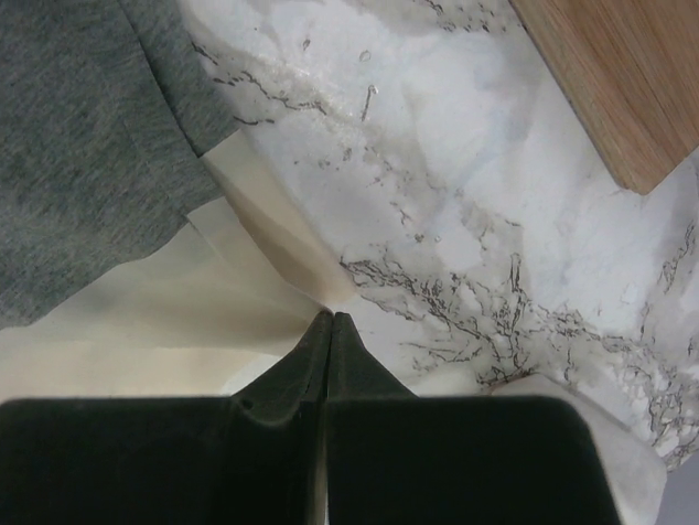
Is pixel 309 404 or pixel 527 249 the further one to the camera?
pixel 527 249

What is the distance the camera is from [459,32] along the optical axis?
0.456 feet

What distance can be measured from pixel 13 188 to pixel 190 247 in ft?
0.16

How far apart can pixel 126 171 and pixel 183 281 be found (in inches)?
1.59

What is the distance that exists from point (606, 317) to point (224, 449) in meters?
0.24

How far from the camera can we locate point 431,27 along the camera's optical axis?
0.14 m

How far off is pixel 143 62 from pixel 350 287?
0.10m

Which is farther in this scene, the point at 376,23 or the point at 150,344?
the point at 150,344

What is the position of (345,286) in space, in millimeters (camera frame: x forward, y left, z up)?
(171, 2, -9)

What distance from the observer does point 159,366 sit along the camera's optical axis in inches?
6.37

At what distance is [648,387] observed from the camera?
27.4cm

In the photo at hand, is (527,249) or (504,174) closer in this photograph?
(504,174)

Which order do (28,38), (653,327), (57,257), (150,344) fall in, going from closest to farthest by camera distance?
(28,38)
(57,257)
(150,344)
(653,327)

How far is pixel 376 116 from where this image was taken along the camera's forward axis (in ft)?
0.47

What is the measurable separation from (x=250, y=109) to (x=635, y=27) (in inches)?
5.08

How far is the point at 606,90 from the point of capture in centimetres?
14.9

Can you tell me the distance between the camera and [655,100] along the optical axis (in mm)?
157

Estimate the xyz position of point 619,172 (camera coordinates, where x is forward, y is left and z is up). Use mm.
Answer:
(176, -111, 37)

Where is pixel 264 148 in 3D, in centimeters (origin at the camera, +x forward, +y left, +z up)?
(13.8, 2.7, 3.6)

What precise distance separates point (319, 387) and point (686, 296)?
251 mm

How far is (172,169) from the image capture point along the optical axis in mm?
130

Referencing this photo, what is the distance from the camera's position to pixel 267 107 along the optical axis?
133 mm

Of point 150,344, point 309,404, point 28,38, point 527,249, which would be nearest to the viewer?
point 309,404
